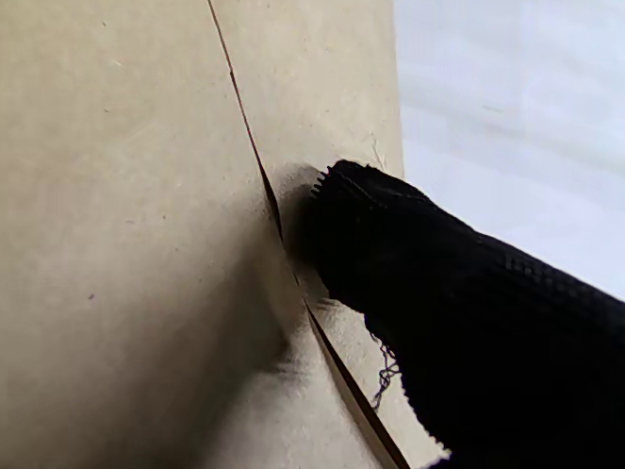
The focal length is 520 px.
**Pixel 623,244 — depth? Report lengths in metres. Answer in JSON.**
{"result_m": 0.595}

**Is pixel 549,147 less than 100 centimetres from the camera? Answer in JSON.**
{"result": true}

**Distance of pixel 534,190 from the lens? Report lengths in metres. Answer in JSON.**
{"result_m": 0.601}

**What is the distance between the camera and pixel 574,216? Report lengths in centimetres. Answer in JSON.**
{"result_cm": 59.7}

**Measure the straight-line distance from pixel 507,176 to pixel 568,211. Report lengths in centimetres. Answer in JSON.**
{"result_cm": 7.3}

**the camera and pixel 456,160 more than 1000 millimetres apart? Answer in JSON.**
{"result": false}

